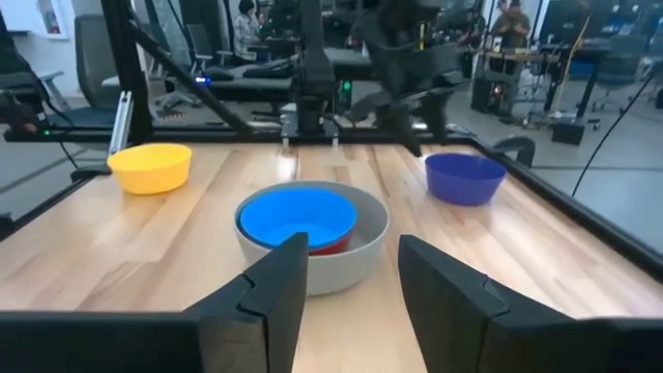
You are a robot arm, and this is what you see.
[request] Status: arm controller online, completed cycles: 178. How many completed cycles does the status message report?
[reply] The status message reports 178 completed cycles.
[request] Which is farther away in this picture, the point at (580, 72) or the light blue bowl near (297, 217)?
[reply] point at (580, 72)
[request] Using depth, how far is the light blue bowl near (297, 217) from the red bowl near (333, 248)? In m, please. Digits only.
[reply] 0.107
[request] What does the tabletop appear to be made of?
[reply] Light-coloured wood
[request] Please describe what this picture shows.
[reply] The picture shows a robot gripper in front of several colourful bowls on a wooden table, some of them nested together, with a workspace in the background.
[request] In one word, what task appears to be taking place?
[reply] Stacking
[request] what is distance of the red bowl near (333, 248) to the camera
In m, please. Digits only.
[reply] 0.313
